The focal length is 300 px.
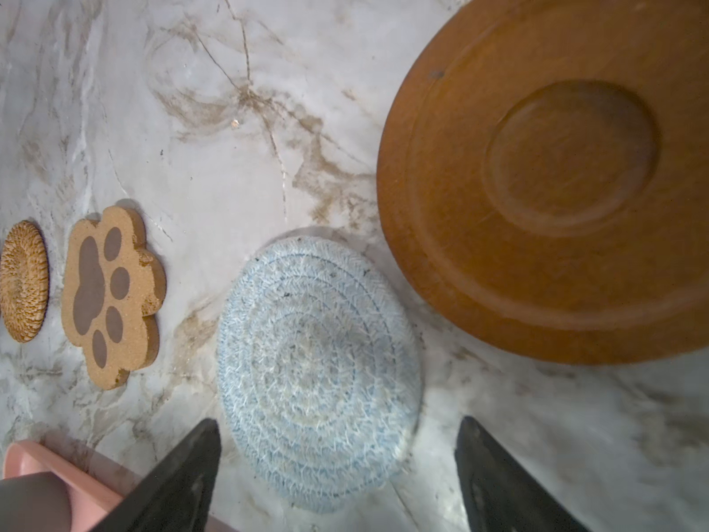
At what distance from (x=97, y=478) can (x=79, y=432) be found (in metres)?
0.037

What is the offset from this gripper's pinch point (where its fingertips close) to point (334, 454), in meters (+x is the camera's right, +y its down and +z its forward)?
(-0.002, 0.021, 0.027)

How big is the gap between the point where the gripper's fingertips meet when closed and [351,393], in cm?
2.4

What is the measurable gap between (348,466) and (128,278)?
0.558ft

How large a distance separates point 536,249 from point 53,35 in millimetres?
407

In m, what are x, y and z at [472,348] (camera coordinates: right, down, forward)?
(0.040, 0.027, 0.106)

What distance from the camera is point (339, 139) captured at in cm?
12.8

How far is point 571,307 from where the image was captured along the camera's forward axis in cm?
8.7

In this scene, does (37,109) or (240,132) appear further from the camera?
(37,109)

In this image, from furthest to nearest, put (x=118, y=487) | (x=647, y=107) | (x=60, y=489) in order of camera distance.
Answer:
(x=60, y=489)
(x=118, y=487)
(x=647, y=107)

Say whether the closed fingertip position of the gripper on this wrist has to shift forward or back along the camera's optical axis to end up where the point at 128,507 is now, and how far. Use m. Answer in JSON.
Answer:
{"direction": "back", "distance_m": 0.036}

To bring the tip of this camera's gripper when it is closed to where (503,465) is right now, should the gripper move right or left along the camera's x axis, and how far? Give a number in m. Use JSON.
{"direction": "right", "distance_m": 0.042}

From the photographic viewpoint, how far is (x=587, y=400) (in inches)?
3.63

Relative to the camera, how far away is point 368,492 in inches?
4.64

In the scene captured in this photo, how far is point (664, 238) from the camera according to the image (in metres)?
0.080

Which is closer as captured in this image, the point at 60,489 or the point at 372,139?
the point at 372,139

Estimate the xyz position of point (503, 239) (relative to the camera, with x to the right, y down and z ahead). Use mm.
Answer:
(45, -8, 95)

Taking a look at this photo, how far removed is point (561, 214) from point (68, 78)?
360 mm

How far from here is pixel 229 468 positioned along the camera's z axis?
0.154 meters

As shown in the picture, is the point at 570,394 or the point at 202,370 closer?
the point at 570,394

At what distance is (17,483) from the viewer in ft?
0.688

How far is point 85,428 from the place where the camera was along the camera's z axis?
0.715ft

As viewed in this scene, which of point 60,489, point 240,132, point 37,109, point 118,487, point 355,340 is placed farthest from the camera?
point 37,109

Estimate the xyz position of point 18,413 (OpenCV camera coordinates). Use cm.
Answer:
(-33.0, 13.6, 27.5)

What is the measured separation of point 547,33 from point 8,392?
0.493m

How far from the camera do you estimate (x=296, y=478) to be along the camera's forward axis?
129 millimetres
